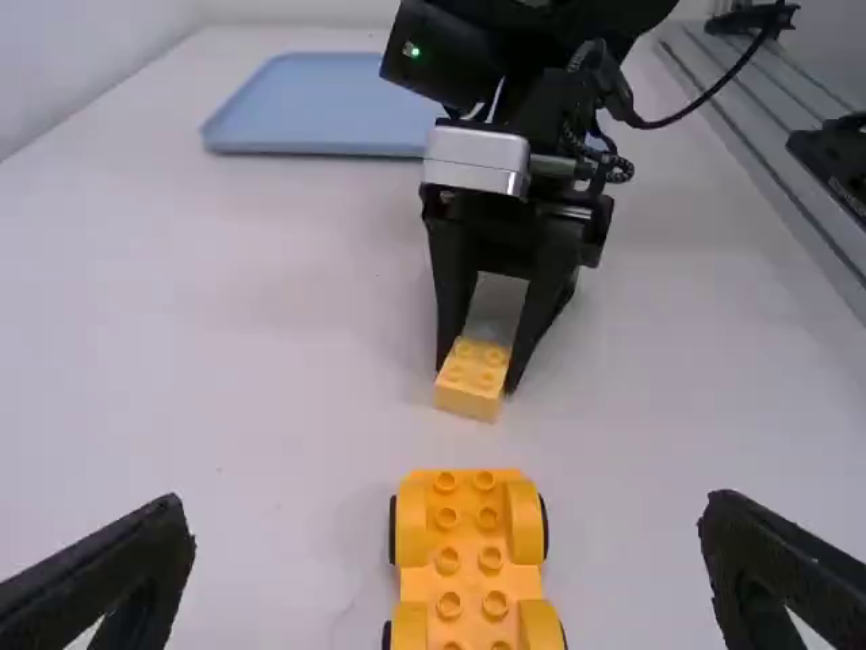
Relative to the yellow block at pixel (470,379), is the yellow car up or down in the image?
down
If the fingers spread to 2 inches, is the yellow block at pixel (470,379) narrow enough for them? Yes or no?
Yes.
